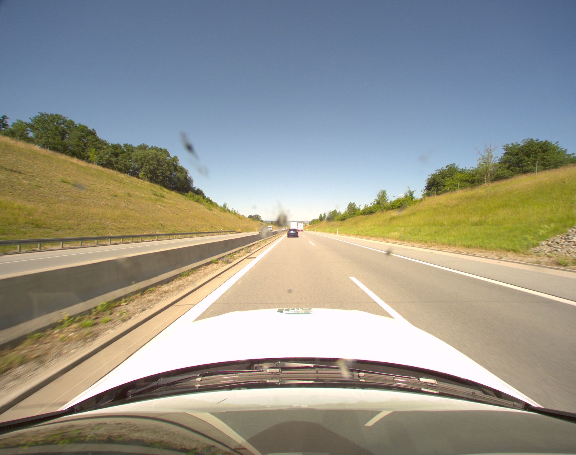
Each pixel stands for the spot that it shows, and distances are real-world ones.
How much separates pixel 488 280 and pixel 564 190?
14932 mm

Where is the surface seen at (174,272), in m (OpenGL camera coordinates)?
(-3.41, -1.32, -6.26)

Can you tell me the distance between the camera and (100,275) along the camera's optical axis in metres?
4.04

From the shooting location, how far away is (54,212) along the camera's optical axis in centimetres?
2125

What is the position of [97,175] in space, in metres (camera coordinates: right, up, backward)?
(-42.13, 10.89, -46.67)

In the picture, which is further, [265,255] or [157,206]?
[157,206]

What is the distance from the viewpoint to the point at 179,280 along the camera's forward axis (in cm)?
624

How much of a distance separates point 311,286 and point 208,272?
150 inches

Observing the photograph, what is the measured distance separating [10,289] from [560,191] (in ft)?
80.9

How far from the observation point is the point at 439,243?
1599 cm

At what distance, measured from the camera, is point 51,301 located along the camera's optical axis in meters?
3.21

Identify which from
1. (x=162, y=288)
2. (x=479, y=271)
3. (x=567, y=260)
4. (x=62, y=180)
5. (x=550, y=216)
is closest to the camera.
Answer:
(x=162, y=288)

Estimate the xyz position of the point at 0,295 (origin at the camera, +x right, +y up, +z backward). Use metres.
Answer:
(-3.63, -0.85, -2.68)

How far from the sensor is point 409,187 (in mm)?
39325

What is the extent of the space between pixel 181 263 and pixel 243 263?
3.10 metres

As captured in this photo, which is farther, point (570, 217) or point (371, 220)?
point (371, 220)

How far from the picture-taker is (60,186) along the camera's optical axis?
2913 cm

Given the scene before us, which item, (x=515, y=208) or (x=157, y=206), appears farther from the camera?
(x=157, y=206)

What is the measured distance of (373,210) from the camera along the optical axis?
51.1 metres

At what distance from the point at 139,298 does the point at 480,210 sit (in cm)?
2336

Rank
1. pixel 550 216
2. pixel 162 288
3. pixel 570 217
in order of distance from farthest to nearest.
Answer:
pixel 550 216 > pixel 570 217 > pixel 162 288

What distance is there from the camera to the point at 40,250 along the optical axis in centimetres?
1419

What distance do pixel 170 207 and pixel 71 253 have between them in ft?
143
